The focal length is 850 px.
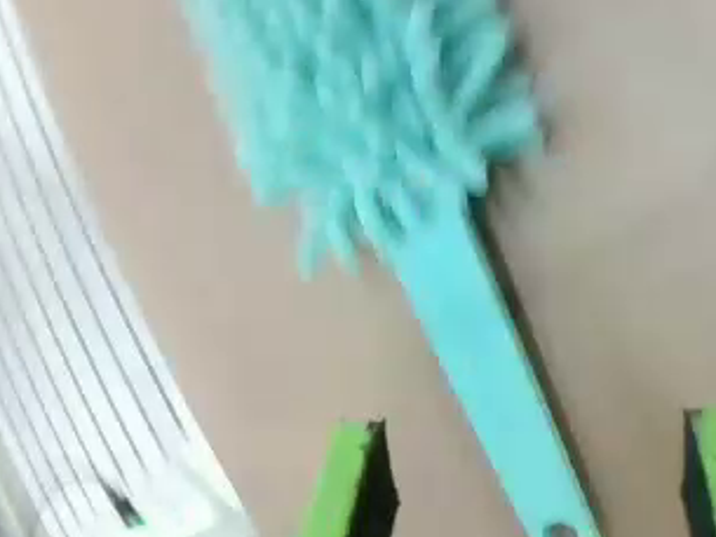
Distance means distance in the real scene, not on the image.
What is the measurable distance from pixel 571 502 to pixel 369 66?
0.169 metres

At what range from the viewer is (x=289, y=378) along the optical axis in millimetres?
362

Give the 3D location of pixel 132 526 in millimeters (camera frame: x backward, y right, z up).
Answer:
(-581, -166, -184)

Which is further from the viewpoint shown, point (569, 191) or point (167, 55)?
point (167, 55)

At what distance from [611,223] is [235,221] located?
167mm

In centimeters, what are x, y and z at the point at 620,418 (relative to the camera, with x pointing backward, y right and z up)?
(-28.1, 9.0, -5.3)

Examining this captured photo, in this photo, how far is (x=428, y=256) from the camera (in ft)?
0.973

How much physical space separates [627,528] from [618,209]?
115 mm

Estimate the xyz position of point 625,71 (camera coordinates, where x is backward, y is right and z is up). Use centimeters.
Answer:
(-26.6, 8.8, 6.6)

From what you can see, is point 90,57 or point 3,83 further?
point 3,83

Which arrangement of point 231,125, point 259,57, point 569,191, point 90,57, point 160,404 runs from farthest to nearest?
point 160,404, point 90,57, point 231,125, point 259,57, point 569,191

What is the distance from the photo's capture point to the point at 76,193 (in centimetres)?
64.9

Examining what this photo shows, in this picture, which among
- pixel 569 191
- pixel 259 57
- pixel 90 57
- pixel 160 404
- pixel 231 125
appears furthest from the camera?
pixel 160 404

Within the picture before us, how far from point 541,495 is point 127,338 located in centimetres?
41.4

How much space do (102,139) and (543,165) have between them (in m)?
0.235

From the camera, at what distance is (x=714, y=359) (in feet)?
0.856

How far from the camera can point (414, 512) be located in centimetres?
33.4

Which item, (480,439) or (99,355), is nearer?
(480,439)

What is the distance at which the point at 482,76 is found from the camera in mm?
282

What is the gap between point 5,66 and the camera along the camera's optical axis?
696 millimetres

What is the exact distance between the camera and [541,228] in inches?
11.43

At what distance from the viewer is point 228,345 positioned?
0.379 meters

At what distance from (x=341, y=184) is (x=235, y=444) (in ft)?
0.463
